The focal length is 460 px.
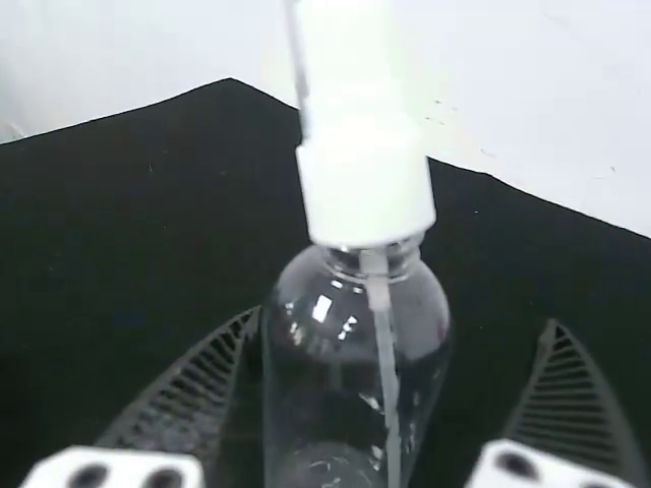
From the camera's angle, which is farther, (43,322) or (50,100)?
(50,100)

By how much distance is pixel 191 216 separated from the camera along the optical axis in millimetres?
272

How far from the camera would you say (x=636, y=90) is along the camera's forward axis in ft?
0.959

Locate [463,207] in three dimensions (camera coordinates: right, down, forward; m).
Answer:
(0.095, -0.020, 0.304)

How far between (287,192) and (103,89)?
485 mm

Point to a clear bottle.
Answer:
[346, 356]

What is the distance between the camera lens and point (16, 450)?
0.160 metres

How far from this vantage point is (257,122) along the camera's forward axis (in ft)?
1.239

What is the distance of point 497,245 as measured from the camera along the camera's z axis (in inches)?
10.84

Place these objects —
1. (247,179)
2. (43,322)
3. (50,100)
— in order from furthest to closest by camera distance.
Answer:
(50,100) → (247,179) → (43,322)

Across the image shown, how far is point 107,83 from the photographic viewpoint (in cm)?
63.5

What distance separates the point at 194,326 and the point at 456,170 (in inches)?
8.91

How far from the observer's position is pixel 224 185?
0.986ft

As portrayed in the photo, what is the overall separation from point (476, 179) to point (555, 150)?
0.064 metres

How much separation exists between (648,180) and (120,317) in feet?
1.105

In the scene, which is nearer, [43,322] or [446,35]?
[43,322]

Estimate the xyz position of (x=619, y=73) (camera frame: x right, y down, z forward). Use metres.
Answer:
(0.191, -0.105, 0.293)

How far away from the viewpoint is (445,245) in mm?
274
